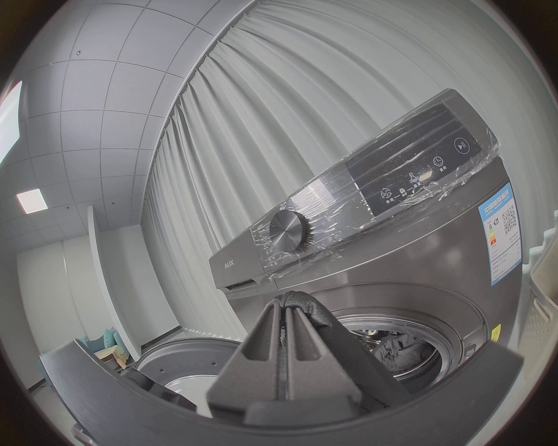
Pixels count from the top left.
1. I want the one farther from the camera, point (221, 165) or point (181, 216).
Point (181, 216).
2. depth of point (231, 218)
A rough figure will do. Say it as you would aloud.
Forty-two inches.
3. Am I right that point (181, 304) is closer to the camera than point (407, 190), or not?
Nope.
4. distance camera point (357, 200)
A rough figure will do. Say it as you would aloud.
Six inches.
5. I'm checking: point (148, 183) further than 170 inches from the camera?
Nope.
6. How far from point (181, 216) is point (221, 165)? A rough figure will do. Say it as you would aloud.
Thirty-six inches.
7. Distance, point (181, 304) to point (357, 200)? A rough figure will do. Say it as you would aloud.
One hundred twenty-six inches.
